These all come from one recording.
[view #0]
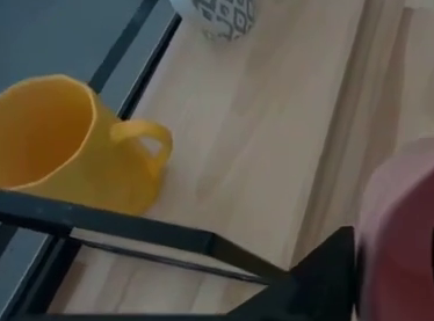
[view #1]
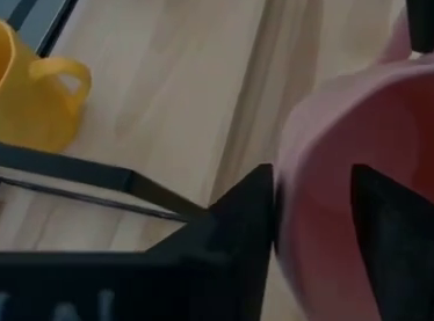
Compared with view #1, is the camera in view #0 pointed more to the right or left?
Left.
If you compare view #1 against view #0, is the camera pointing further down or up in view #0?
Up.
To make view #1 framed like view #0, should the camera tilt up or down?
Up.
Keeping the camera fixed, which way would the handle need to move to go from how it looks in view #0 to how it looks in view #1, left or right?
Left.
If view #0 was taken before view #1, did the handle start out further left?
No.
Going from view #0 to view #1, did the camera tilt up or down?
Down.
